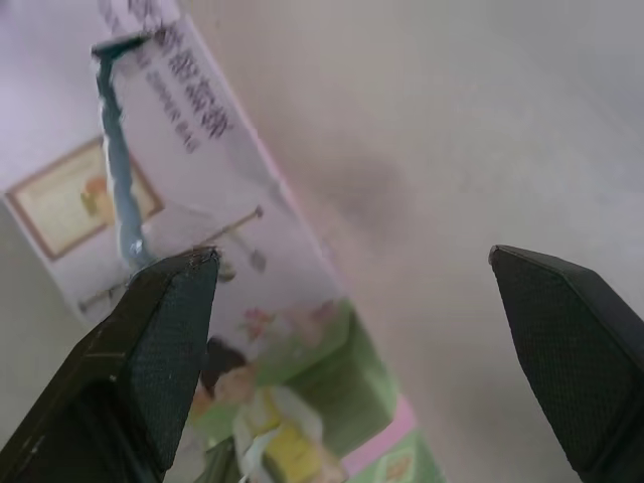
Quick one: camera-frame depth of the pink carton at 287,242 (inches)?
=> 4.2 in.
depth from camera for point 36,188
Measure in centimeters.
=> 10.0 cm.
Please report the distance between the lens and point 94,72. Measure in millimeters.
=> 101 mm.
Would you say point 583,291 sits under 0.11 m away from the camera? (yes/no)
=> Yes.
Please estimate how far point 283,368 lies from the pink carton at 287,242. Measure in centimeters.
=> 3.4 cm.
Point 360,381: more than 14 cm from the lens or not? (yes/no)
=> No.
